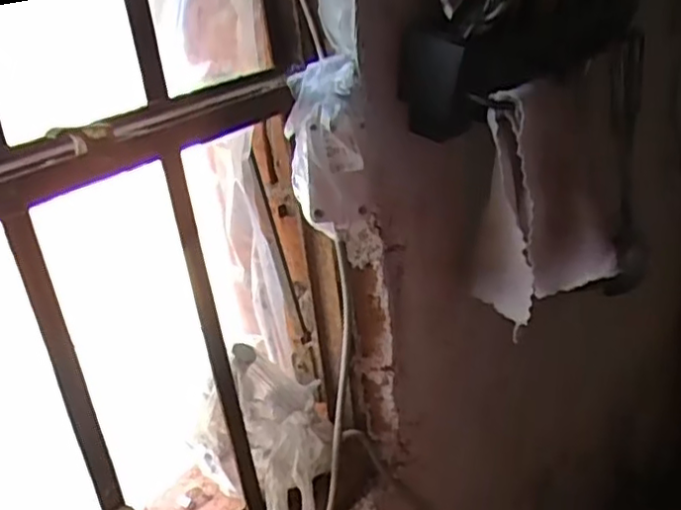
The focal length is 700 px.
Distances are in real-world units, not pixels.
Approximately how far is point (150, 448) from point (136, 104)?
16.35 inches

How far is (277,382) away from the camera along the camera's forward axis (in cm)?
73.1

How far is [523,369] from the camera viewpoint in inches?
61.19

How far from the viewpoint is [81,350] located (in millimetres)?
778

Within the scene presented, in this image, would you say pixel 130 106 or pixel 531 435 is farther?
pixel 531 435

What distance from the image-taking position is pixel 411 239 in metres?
0.719

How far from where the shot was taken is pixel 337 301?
2.369 feet

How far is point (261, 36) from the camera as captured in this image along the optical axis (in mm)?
671

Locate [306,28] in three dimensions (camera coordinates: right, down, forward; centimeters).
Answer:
(-3.1, -20.4, 62.9)

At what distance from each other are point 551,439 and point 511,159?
1.184 metres

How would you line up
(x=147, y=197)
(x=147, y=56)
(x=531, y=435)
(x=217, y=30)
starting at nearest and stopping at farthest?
(x=147, y=56)
(x=147, y=197)
(x=217, y=30)
(x=531, y=435)

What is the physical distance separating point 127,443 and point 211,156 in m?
0.338

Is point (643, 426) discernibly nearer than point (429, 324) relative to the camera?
No

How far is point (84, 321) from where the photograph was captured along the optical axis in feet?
2.501

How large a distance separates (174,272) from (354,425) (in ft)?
0.853

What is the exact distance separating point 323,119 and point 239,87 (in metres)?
0.095

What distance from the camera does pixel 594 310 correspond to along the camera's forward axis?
1.498 m

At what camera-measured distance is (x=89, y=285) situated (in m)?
0.743

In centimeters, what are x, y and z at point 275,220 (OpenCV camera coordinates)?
(-7.2, -3.8, 77.5)

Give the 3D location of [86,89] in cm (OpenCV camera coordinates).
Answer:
(-21.1, -13.8, 58.3)

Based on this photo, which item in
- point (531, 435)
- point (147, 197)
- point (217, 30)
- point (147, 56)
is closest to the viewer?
point (147, 56)

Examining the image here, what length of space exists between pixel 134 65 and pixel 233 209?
10.53 inches

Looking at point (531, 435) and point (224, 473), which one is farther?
point (531, 435)
